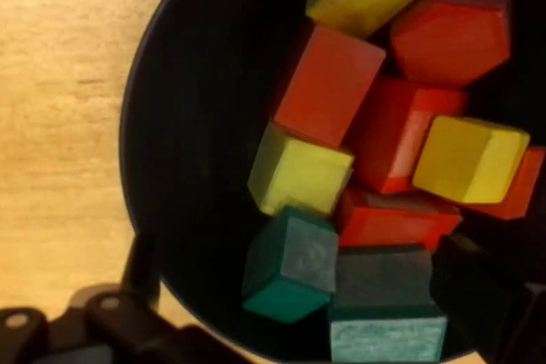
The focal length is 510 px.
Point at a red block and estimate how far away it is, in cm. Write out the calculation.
Position in the image: (403, 104)
Edge pixels: (367, 185), (426, 85)
Apparent size = √((426 - 367)² + (185 - 85)²) = 116 px
True size ≈ 4.2 cm
Depth = focal length · true size / apparent size = 510 · 4.2 / 116 = 18.5 cm
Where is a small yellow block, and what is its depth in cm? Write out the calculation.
Position in the image: (472, 154)
Edge pixels: (425, 144), (514, 174)
Apparent size = √((514 - 425)² + (174 - 144)²) = 94 px
True size ≈ 3.2 cm
Depth = focal length · true size / apparent size = 510 · 3.2 / 94 = 17.4 cm
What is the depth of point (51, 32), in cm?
21.3
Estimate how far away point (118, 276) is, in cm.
26.0
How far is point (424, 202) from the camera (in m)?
0.198
